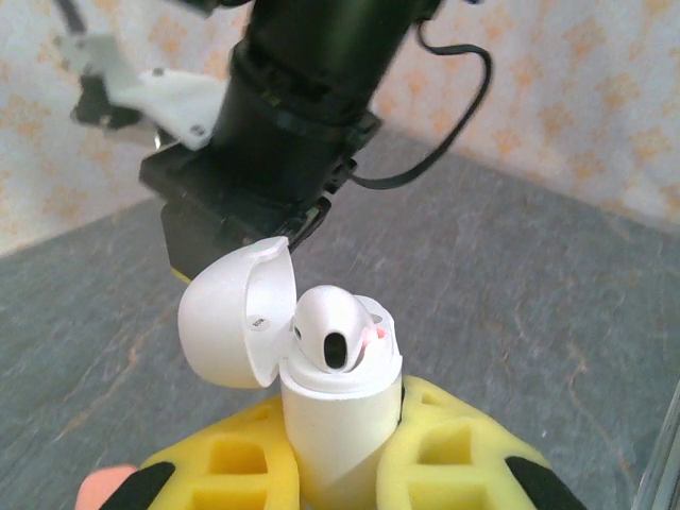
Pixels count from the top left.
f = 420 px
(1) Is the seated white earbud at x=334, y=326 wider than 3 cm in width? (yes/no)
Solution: no
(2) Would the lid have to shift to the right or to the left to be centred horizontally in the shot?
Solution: right
